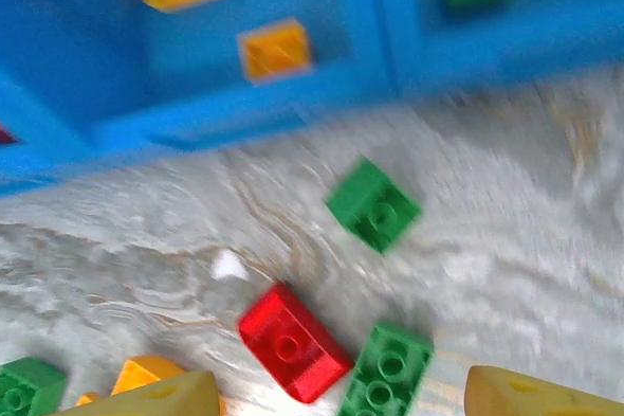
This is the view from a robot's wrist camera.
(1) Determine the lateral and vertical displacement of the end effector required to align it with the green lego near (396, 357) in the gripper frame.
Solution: 1.1 inches right; 2.7 inches down
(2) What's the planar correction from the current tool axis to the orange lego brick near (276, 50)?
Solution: 1.2 inches left; 2.6 inches up
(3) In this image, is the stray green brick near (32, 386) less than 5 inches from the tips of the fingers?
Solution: no
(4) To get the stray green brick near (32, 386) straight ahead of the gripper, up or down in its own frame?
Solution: down
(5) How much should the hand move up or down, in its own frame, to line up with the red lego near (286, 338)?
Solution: 2.7 inches down
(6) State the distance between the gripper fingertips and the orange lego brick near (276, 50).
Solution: about 6.8 inches
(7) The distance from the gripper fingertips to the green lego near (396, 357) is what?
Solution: about 4.6 inches
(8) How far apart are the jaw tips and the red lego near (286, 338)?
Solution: about 4.9 inches
